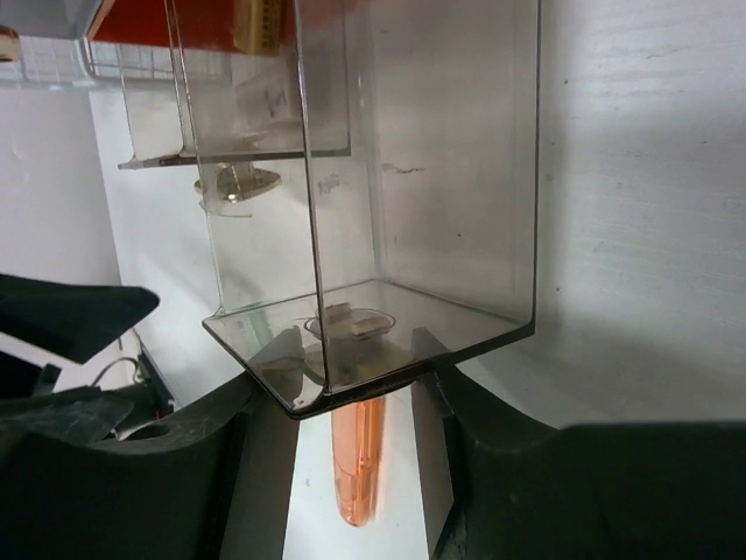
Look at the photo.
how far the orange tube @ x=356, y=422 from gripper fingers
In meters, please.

Around 0.070 meters, I'd say.

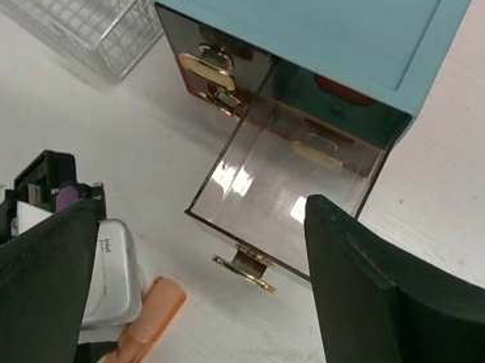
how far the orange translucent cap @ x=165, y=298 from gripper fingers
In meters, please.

Around 0.252 meters, I'd say.

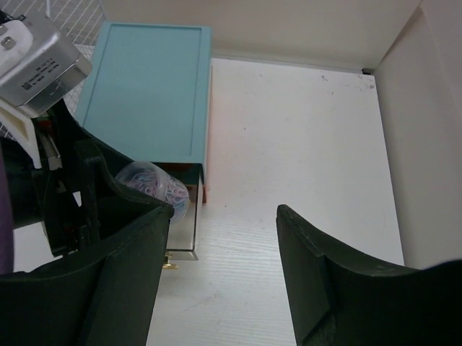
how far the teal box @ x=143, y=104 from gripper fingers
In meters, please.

Around 0.260 meters, I'd say.

